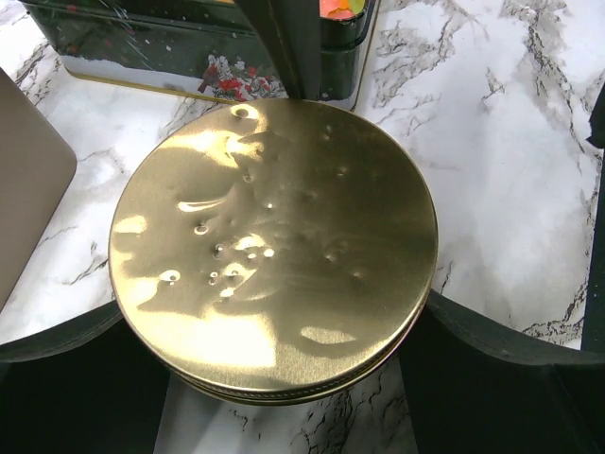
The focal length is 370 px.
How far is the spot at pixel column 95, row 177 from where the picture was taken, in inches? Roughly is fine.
It's about 7 in away.
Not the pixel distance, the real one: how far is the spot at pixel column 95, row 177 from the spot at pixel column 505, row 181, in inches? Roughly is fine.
Looks like 8 in.
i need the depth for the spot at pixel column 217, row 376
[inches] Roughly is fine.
I'd say 3 in.
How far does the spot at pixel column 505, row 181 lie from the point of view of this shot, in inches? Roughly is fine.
The spot at pixel column 505, row 181 sits about 7 in away.
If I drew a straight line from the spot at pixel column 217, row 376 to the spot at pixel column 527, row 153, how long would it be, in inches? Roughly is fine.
roughly 7 in
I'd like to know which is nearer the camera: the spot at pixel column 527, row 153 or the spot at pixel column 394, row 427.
The spot at pixel column 394, row 427 sits closer.
